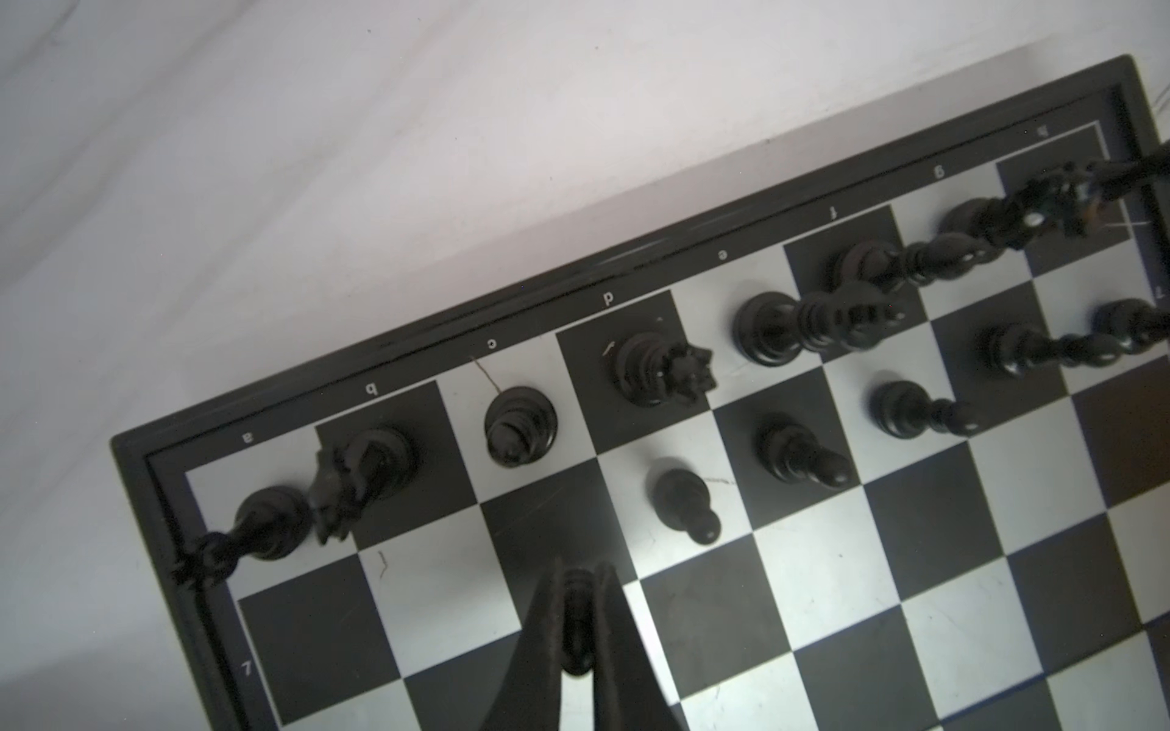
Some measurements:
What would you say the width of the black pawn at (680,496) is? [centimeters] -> 1.5 centimeters
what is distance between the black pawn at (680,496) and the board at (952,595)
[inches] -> 3.7 inches
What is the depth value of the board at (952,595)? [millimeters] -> 124 millimeters
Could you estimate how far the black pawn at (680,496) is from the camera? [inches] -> 4.3 inches
